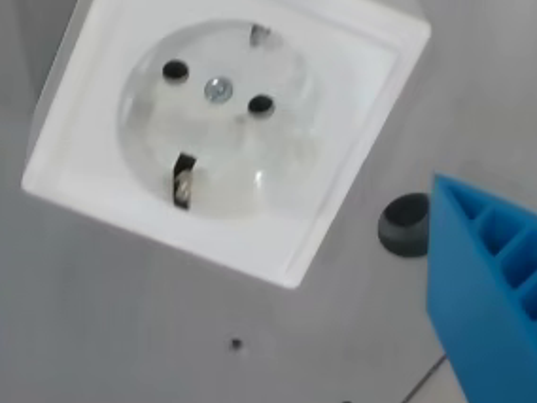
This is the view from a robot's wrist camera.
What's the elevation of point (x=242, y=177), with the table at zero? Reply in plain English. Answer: Its height is 43 mm.
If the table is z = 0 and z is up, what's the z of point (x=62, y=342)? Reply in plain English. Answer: It's 0 mm up.
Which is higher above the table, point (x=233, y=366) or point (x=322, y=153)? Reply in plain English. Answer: Point (x=322, y=153) is higher.
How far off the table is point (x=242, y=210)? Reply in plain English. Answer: Its height is 51 mm.
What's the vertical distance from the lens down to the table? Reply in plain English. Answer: It's 252 mm up.
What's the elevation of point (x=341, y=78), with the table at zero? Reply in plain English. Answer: It's 51 mm up.
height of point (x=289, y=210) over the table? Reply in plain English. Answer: It's 51 mm up.
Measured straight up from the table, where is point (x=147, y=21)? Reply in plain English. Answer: Its height is 50 mm.
